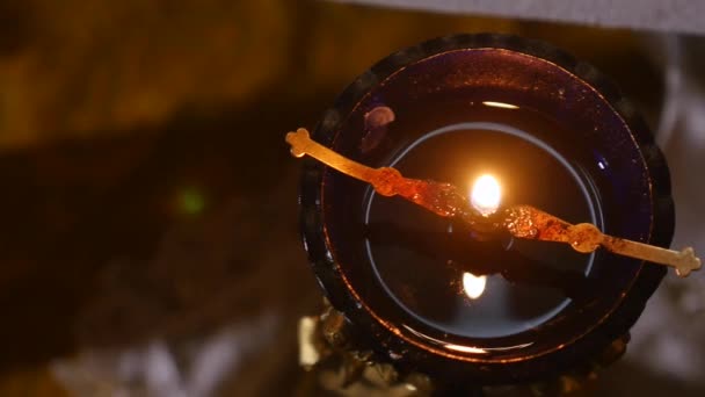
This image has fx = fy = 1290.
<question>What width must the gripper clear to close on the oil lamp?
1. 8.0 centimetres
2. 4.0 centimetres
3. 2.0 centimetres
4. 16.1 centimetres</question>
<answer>1. 8.0 centimetres</answer>
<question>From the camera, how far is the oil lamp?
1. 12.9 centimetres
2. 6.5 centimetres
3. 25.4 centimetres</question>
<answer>3. 25.4 centimetres</answer>
